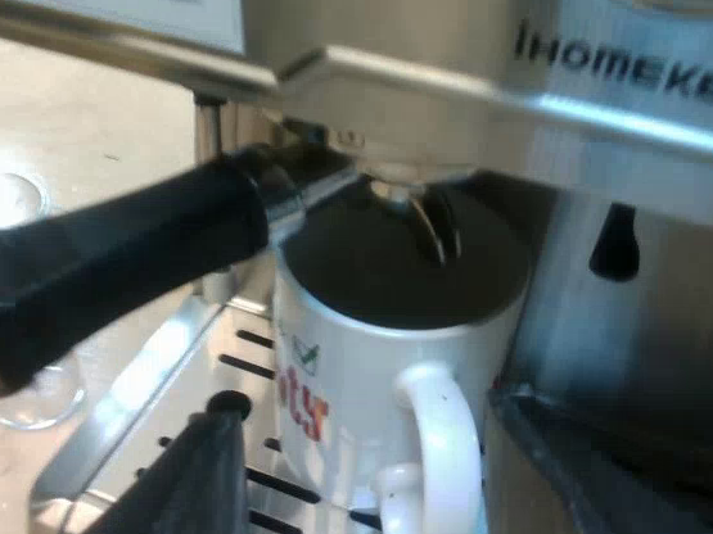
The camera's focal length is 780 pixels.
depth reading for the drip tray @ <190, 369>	33.1 centimeters
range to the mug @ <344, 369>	23.8 centimeters
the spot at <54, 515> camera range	28.0 centimeters
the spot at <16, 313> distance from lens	15.6 centimeters
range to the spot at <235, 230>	18.6 centimeters
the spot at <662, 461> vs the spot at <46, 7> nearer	The spot at <46, 7>
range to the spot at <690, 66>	12.7 centimeters
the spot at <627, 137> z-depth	13.7 centimeters
